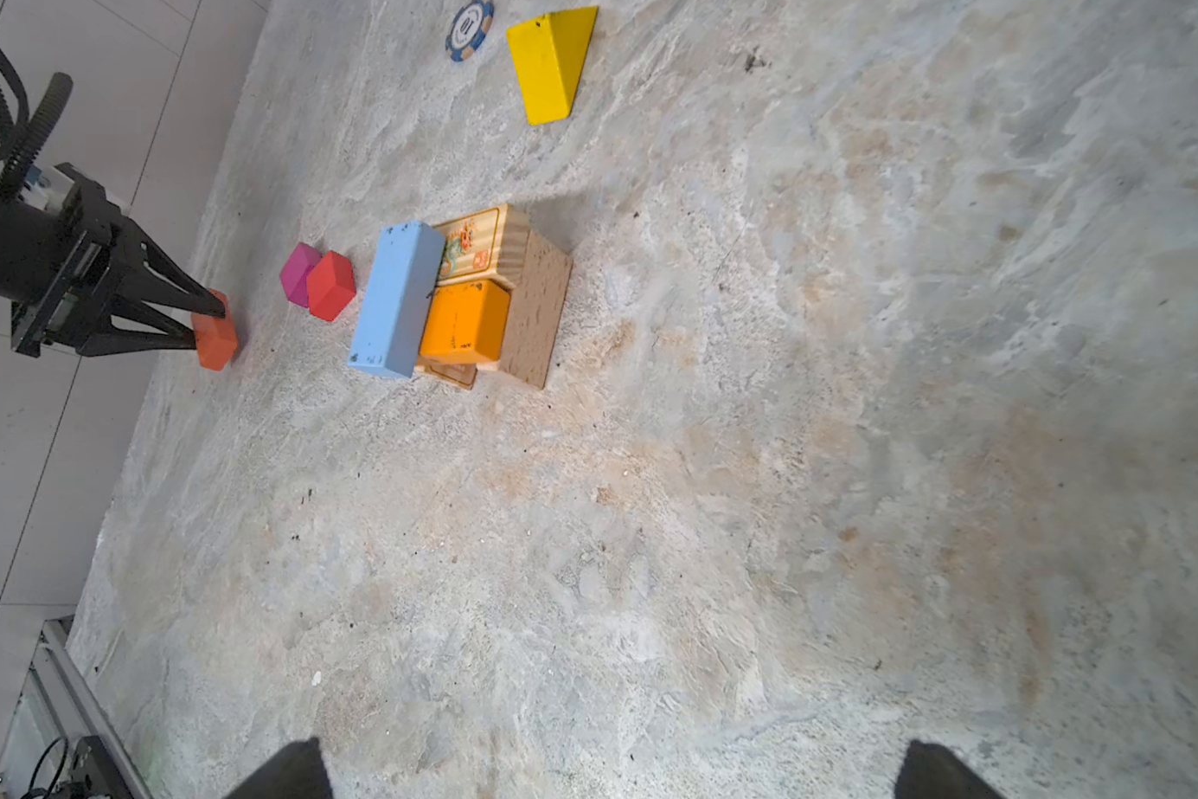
Input: Moving leftward in the image from the orange block @ (x=215, y=330), is the gripper heading away from or toward the poker chip @ (x=475, y=16)?
Output: Away from
Input: When adding a border on one side to centre the orange block @ (x=215, y=330), which side gets the border, right or left?
Output: Left
Input: Measuring distance in pixels from the image's bottom edge, which of the orange block @ (x=215, y=330) or the yellow block @ (x=549, y=41) is closer?
Output: The orange block
Input: Suppose two copies of the blue brick @ (x=411, y=243) slid sideways at the same speed in opposite directions. Which way, left or right, is the one that exits the photo last going?
Output: Right
